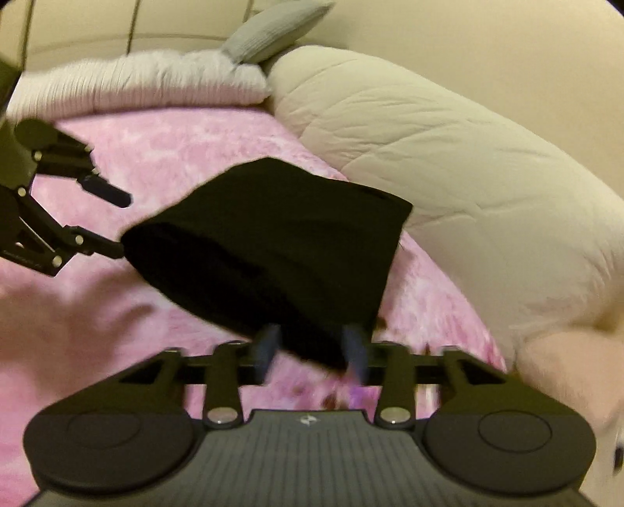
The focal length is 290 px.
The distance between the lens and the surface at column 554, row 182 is 319 mm.
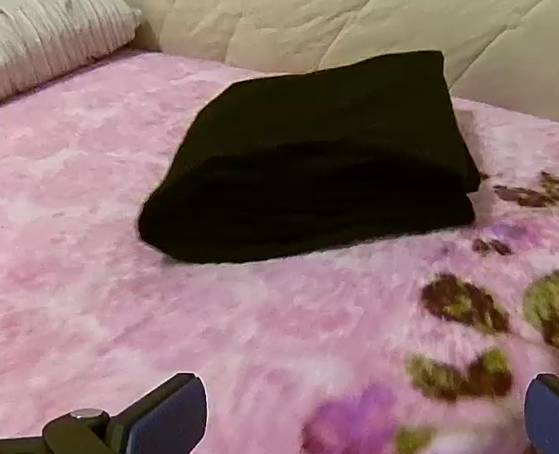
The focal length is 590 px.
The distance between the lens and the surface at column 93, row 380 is 236 mm.
